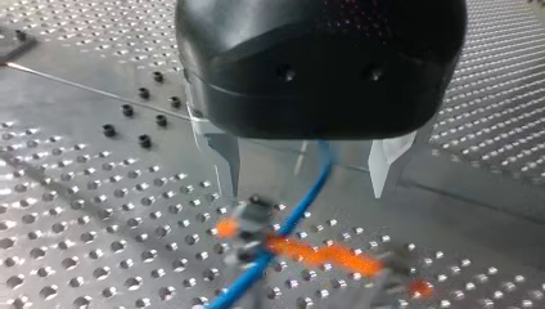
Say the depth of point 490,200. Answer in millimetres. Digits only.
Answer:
353
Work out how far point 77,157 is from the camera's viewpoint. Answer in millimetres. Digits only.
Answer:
297
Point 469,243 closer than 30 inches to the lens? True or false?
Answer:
true
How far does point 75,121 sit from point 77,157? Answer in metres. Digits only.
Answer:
0.04
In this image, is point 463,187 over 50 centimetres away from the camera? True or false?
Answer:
false
